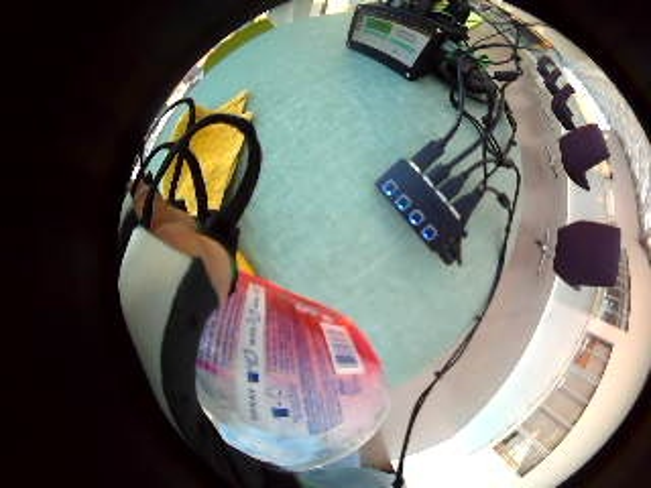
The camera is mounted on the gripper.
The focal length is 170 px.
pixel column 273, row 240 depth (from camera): 147 mm
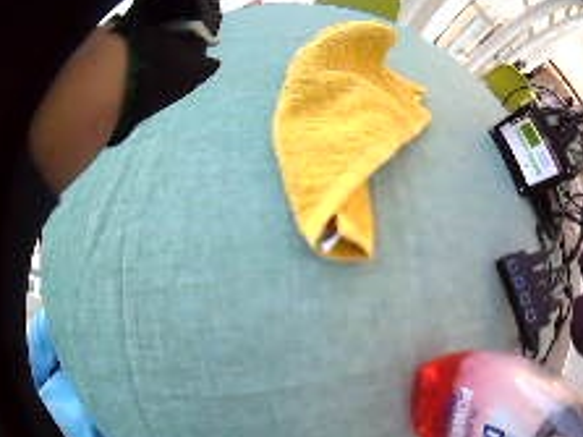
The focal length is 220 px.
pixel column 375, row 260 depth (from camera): 137 mm
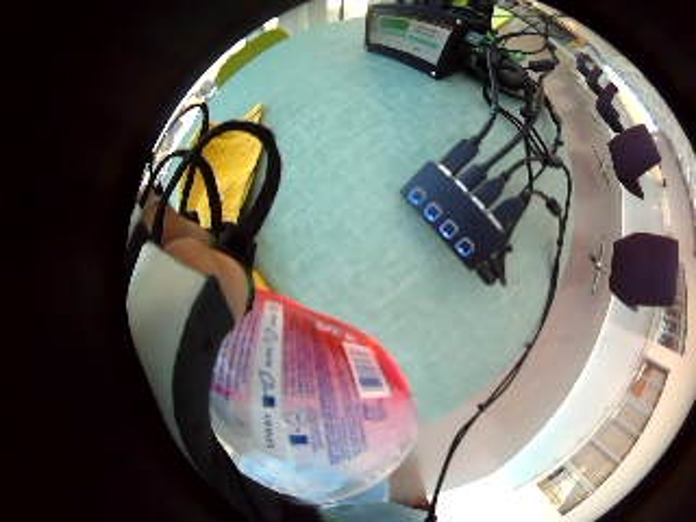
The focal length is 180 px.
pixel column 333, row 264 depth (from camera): 153 mm
